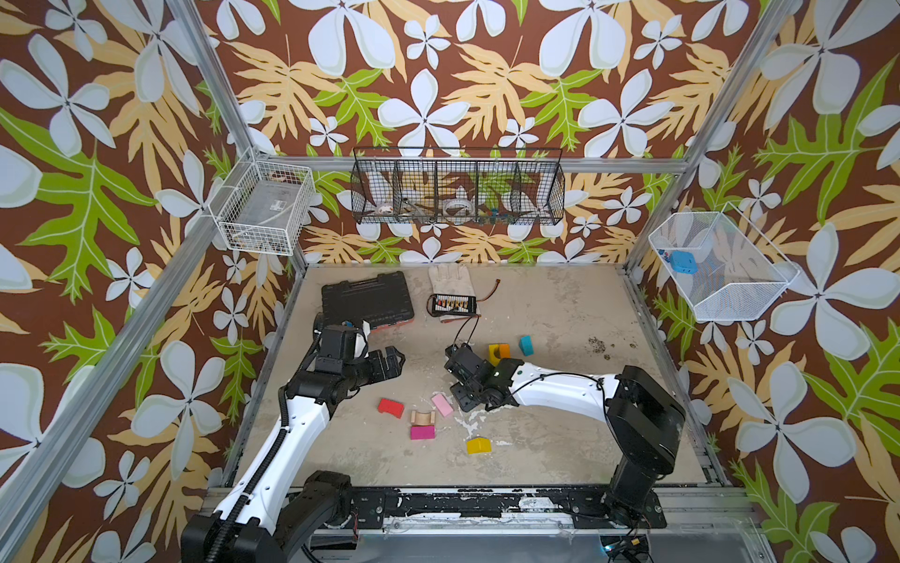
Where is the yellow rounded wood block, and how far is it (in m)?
(473, 445), 0.839 m
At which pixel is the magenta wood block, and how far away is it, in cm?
(418, 432), 86.2 cm
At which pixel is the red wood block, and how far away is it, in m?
(387, 406), 0.880 m
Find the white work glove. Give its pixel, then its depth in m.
(445, 278), 1.168 m
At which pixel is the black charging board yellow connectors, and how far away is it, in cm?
(446, 304), 107.8 cm
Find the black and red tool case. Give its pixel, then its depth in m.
(384, 300), 1.071 m
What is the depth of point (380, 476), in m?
0.805
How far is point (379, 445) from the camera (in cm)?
85.0
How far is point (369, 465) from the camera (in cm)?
81.6
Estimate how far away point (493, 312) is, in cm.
109.7
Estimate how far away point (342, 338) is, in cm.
61.8
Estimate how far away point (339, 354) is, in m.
0.612
